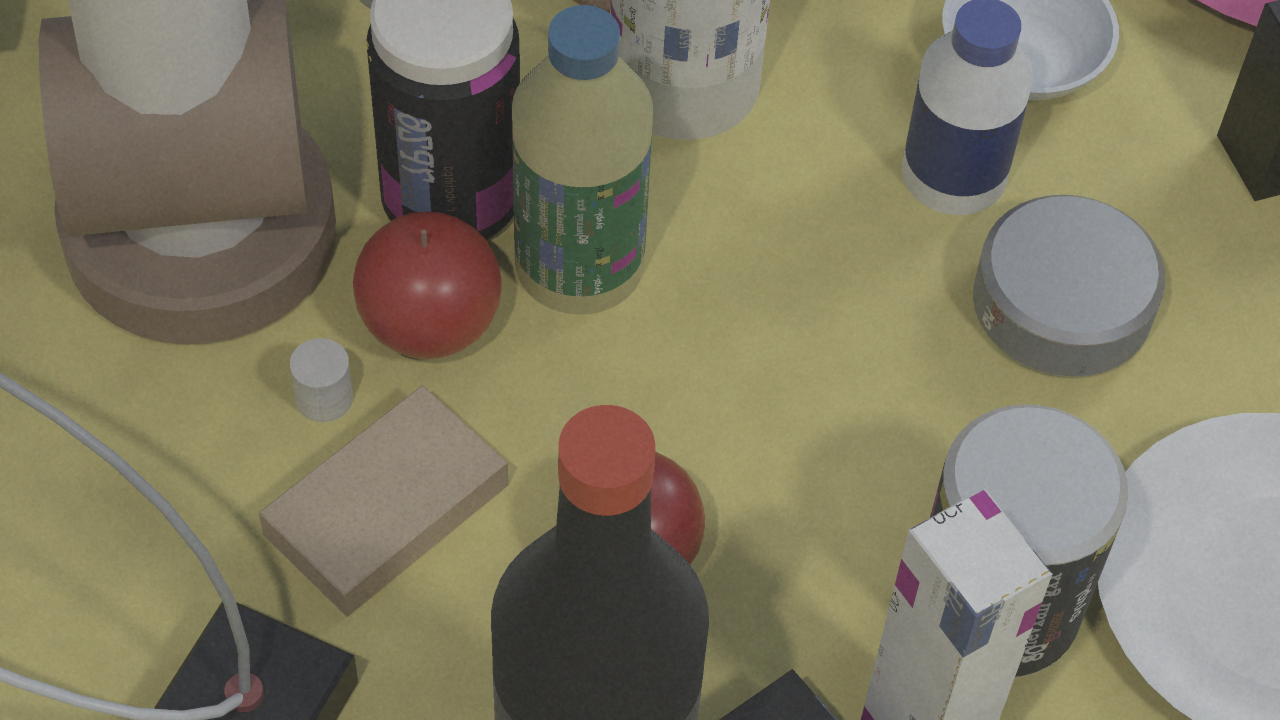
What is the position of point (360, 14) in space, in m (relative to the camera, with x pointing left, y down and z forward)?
(0.142, -0.175, 1.243)

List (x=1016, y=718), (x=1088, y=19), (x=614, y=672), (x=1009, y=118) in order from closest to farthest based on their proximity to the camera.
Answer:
(x=614, y=672), (x=1016, y=718), (x=1009, y=118), (x=1088, y=19)

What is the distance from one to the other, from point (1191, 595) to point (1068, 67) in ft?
0.979

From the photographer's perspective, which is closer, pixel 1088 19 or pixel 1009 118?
pixel 1009 118

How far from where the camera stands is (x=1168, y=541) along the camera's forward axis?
3.553 feet

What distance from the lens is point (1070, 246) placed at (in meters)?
1.135

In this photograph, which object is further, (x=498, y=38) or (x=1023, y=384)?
(x=1023, y=384)

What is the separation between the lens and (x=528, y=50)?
1234mm

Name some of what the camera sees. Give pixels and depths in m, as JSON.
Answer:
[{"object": "jar", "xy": [445, 107], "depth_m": 1.071}]

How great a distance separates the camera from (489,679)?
1.043 metres

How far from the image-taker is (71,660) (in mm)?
1042

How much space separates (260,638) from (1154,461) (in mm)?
401

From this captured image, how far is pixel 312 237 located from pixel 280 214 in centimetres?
4.1

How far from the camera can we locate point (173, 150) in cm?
104.6

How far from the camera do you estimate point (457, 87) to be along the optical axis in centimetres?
106.7

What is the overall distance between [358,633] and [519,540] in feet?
0.270

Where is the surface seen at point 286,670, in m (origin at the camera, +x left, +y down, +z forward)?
(0.145, 0.128, 1.010)

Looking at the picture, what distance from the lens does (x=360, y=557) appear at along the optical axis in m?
1.049
